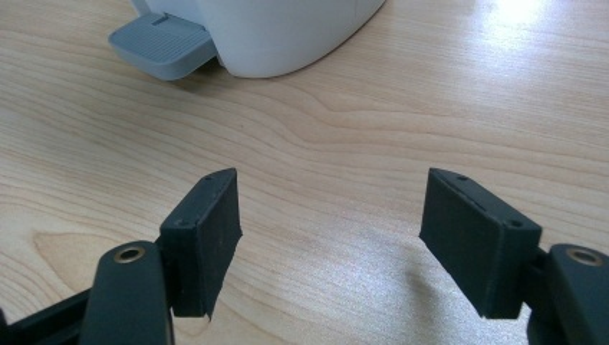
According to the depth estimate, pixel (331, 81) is 18 cm from the camera.
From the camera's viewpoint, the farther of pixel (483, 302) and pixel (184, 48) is pixel (184, 48).
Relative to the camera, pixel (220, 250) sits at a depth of 8 cm.
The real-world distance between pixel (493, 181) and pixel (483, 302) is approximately 8 cm.
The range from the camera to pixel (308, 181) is 15 cm.
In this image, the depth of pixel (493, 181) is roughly 13 cm.
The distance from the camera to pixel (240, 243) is 13 cm.
